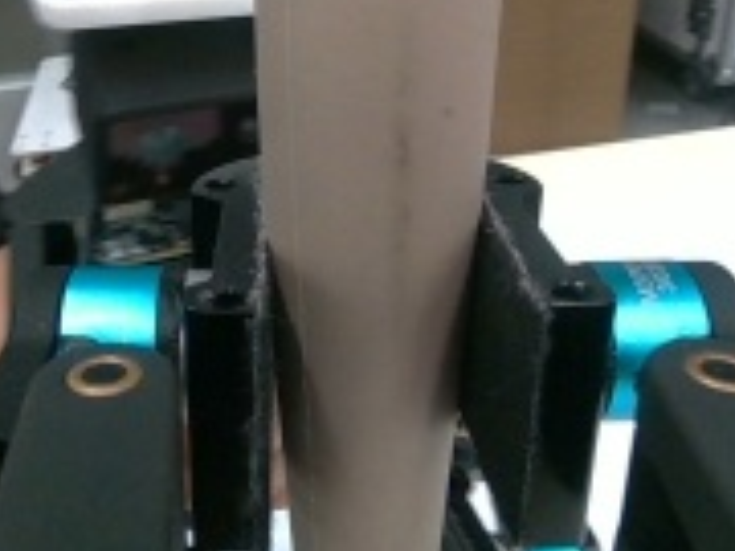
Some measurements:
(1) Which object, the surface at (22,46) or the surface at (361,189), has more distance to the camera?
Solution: The surface at (22,46).
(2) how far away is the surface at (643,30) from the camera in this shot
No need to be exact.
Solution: 2340 mm.
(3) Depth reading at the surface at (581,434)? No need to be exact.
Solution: 86 mm.
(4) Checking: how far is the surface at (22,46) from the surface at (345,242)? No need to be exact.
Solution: 2590 mm.
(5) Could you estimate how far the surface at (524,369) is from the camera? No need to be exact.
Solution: 85 mm.
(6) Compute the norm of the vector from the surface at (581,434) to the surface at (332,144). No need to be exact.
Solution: 35 mm.
